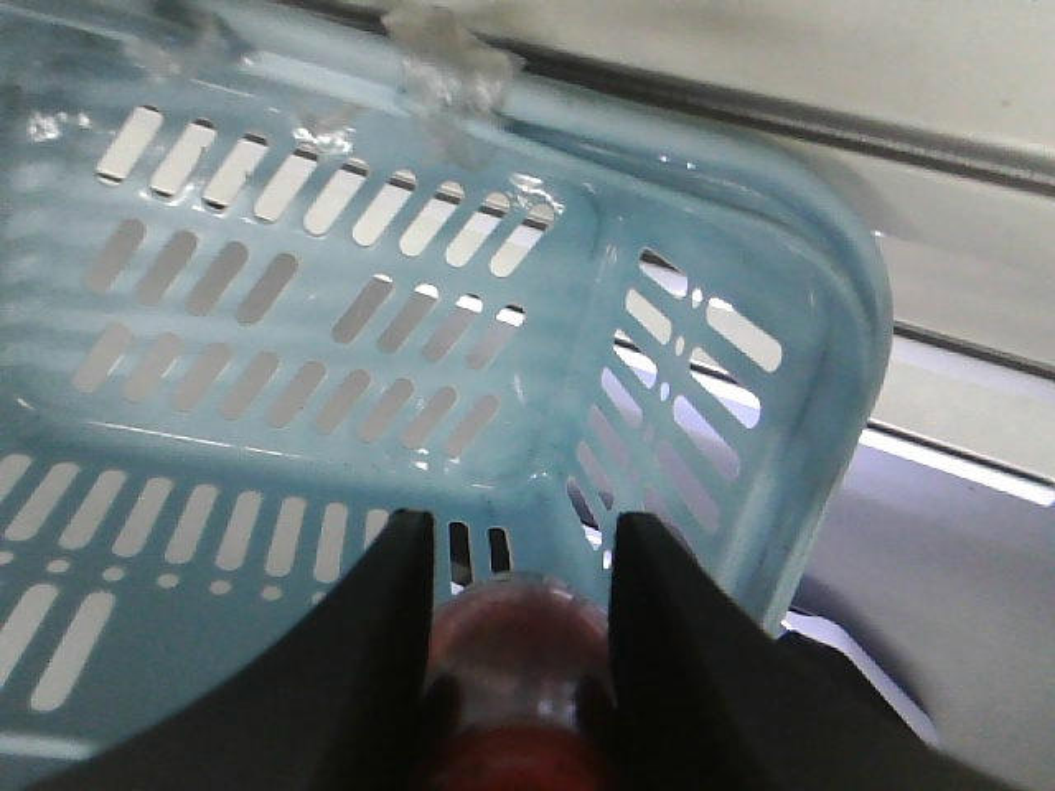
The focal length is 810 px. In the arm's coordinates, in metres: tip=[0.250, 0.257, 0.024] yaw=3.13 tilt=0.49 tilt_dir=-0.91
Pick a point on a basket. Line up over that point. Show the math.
Basket: at (287, 325)
Where the gripper would land: (526, 569)
Gap right in the image ≈ -0.135 m
Gap up in the image ≈ 0.044 m
Image right, in the arm's axes = (cos(yaw), sin(yaw)) = (cos(3.13), sin(3.13)) = (-1.000, 0.012)
Image up, in the arm's axes = (-sin(yaw), cos(yaw)) = (-0.012, -1.000)
Move = gap right × image right + gap up × image up = -0.135 × (-1.000, 0.012) + 0.044 × (-0.012, -1.000) = (0.134, -0.046) m
Goal = tip + move = (0.250, 0.257) + (0.134, -0.046) = (0.384, 0.211) m
Distance to move = √(0.134² + (-0.046)²) = 0.142 m
Lined up before moving (within 0.02 m)? 0.142 ≥ 0.02, so no
